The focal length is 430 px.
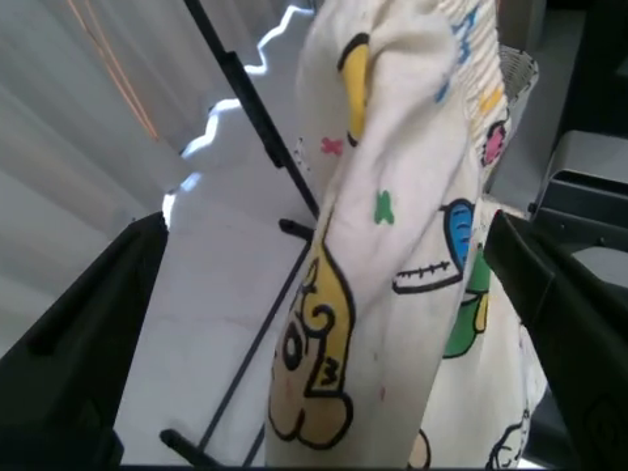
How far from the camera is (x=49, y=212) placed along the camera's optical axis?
1063 mm

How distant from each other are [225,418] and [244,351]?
0.190m

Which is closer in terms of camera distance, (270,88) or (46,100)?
(46,100)

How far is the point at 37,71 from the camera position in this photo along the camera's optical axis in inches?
35.73

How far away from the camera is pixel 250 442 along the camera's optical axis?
113.8 cm

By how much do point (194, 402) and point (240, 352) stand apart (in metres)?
0.191

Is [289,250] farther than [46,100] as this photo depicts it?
Yes

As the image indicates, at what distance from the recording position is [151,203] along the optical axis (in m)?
1.405

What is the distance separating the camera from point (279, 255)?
1.385 meters

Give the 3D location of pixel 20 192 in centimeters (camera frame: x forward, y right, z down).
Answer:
(97.7, -70.6, -10.2)

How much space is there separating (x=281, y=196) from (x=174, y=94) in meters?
0.476

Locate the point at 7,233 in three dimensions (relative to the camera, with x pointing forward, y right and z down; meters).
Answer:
(0.984, -0.744, -0.005)

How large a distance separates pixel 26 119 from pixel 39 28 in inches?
7.92

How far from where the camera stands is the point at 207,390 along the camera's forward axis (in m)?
1.230

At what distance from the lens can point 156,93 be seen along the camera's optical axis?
1.226m

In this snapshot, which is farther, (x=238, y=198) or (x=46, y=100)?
(x=238, y=198)

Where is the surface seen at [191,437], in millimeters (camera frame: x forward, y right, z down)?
(1175, -347, 569)

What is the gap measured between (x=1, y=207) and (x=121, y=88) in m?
0.422

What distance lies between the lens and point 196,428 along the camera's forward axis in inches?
46.64

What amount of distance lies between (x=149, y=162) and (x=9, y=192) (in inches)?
16.92

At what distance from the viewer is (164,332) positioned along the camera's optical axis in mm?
1334
